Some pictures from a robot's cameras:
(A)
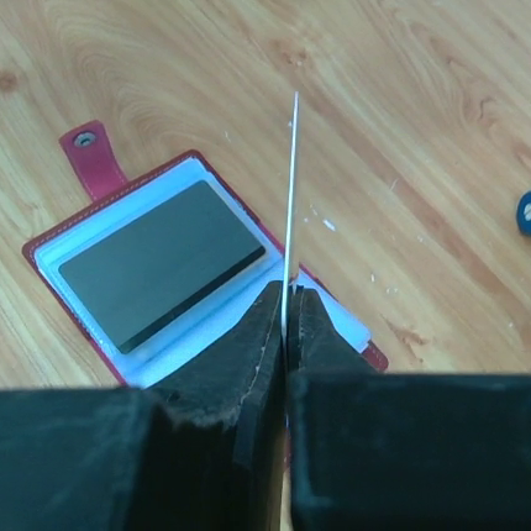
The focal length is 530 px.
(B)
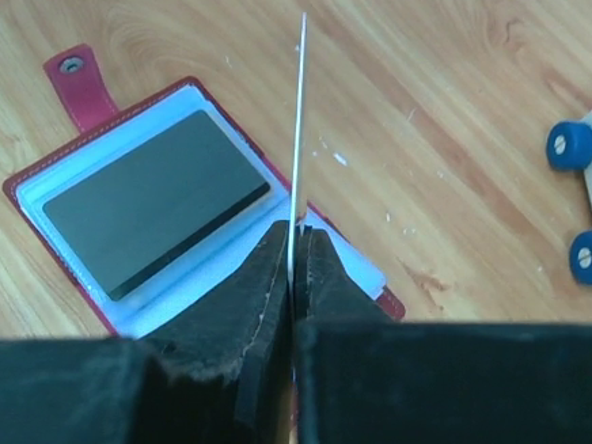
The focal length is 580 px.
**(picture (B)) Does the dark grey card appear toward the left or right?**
Left.

